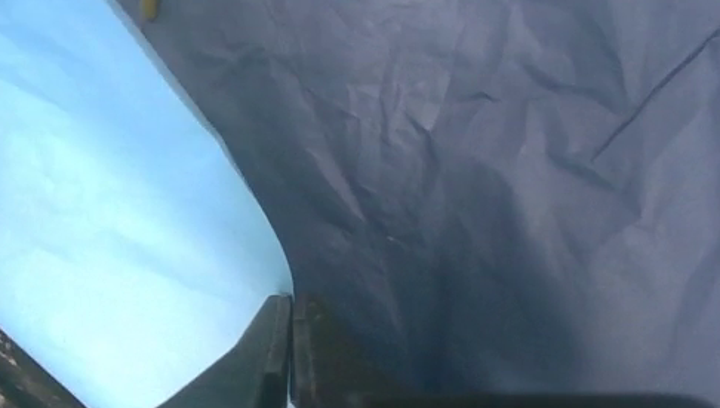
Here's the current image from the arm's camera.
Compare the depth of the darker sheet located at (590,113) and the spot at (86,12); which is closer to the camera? spot at (86,12)
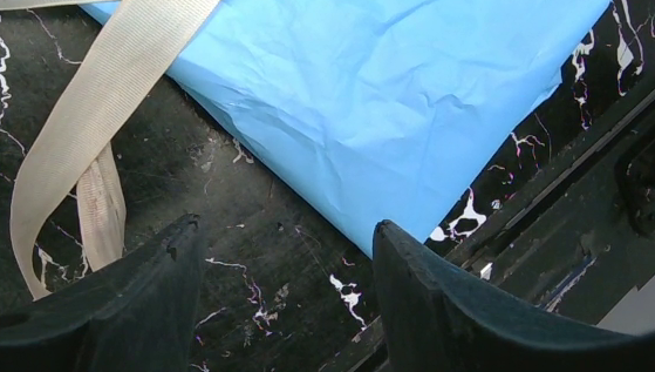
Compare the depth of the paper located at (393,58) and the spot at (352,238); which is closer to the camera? paper located at (393,58)
